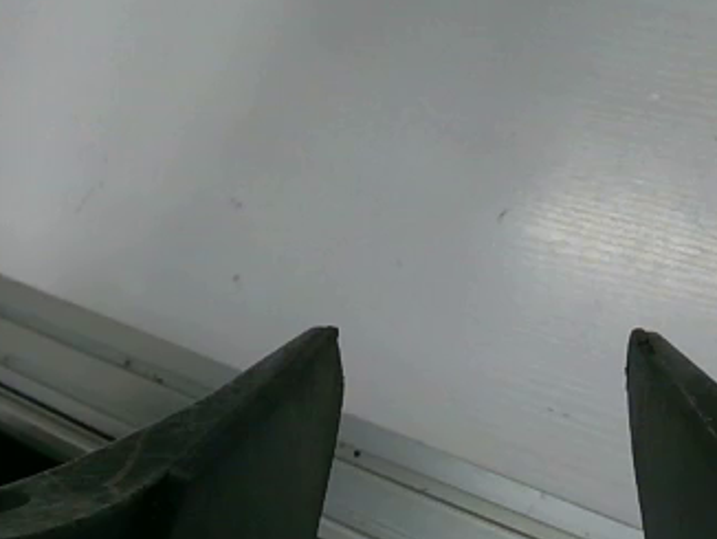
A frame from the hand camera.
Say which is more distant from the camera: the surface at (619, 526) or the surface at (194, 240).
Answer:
the surface at (194, 240)
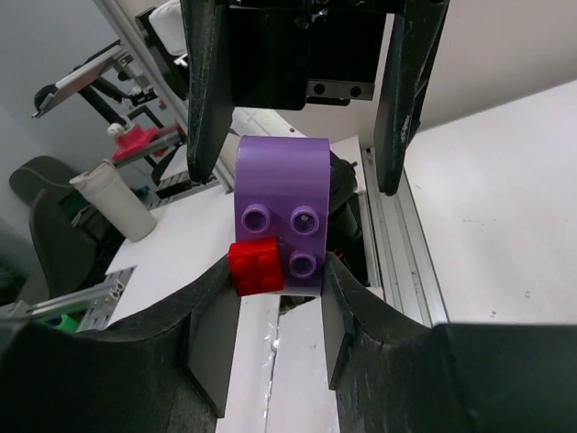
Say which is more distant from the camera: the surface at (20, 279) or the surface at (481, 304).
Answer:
the surface at (20, 279)
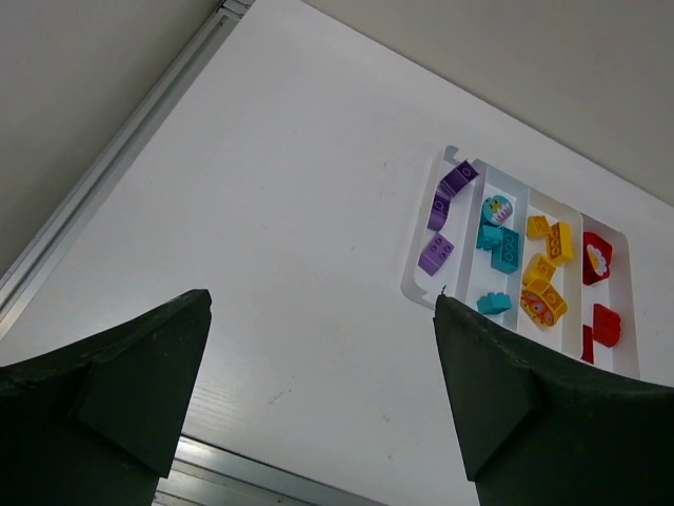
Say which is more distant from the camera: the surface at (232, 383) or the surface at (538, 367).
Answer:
the surface at (232, 383)
